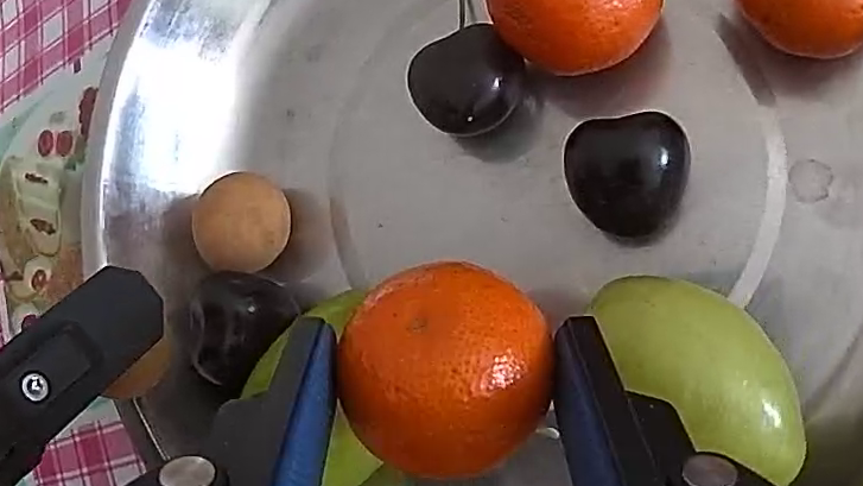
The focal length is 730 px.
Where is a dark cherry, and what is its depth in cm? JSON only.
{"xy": [627, 168], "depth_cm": 14.8}
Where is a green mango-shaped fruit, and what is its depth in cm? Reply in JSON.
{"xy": [679, 345], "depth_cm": 12.3}
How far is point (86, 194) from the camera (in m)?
0.183
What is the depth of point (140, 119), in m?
0.192
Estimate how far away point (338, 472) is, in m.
0.148
